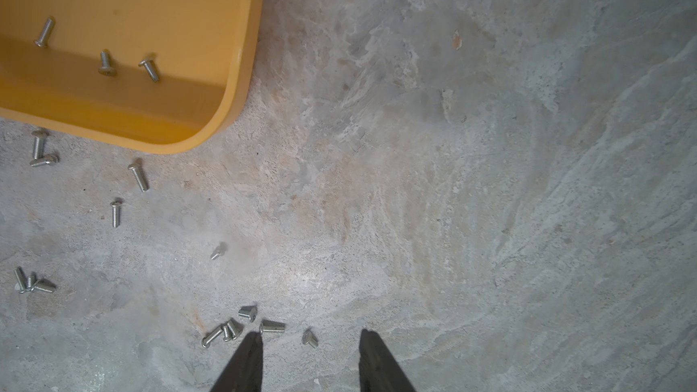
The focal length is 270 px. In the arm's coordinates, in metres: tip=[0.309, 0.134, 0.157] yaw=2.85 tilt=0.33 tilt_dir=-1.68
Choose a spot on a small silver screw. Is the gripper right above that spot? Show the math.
Small silver screw: at (146, 62)
Going straight down, the gripper lands at: (322, 225)
Offset right in the picture: about -0.143 m
Offset up in the picture: about 0.126 m
Picture right, in the arm's axes = (cos(yaw), sin(yaw)) = (cos(2.85), sin(2.85)) = (-0.958, 0.287)
Picture up, in the arm's axes = (-sin(yaw), cos(yaw)) = (-0.287, -0.958)
Move = offset right * picture right + offset up * picture up = -0.143 * (-0.958, 0.287) + 0.126 * (-0.287, -0.958) = (0.101, -0.162) m
Target = tip + move = (0.309, 0.134) + (0.101, -0.162) = (0.410, -0.028) m
Distance to move = sqrt(0.101^2 + (-0.162)^2) = 0.191 m
Lined up (within 0.02 m)? 0.191 >= 0.02, so no
